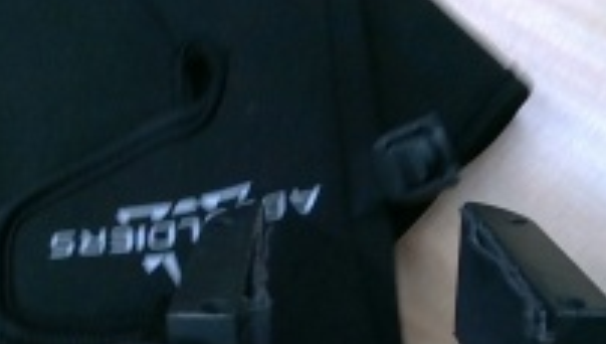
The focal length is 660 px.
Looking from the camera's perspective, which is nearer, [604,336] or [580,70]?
[604,336]

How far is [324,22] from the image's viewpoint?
0.125 metres

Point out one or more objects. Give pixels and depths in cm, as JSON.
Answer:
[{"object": "printed cuff", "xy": [125, 152], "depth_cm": 11.1}]

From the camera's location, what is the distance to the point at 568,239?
0.134 metres

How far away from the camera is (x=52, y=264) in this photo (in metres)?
0.115

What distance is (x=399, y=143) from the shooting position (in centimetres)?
11.7

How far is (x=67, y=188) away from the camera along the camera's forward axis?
107 mm

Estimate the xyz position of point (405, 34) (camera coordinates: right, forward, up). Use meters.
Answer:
(0.022, 0.144, 0.030)

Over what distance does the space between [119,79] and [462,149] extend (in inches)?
2.76

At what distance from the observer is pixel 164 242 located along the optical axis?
10.1 centimetres

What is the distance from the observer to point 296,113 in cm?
11.5

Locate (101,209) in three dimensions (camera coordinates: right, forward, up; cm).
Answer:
(-3.3, 10.7, -0.6)

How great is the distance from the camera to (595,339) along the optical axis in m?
0.068

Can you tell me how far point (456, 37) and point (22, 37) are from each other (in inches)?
3.50

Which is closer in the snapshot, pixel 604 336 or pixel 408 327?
pixel 604 336

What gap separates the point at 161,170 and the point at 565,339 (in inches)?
2.68

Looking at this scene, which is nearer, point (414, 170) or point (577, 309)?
point (577, 309)

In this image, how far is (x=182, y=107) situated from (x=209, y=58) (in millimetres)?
11
